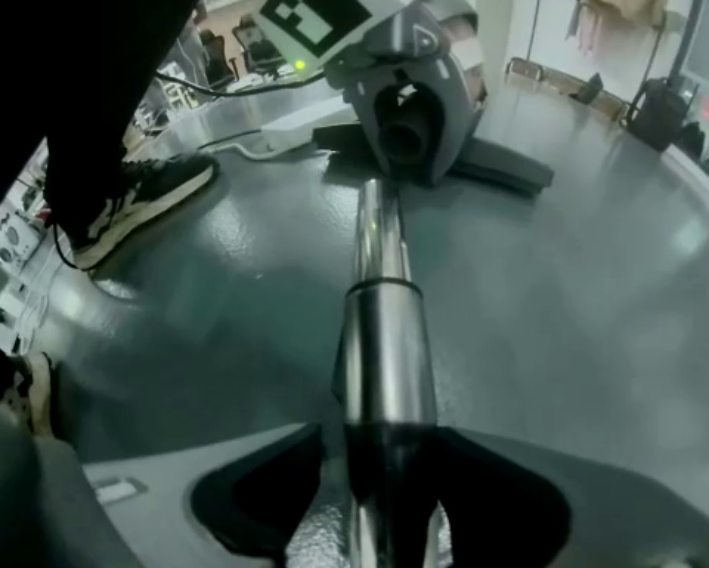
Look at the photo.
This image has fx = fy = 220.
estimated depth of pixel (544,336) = 114 millimetres
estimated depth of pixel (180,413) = 123 millimetres
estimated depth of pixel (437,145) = 169 millimetres
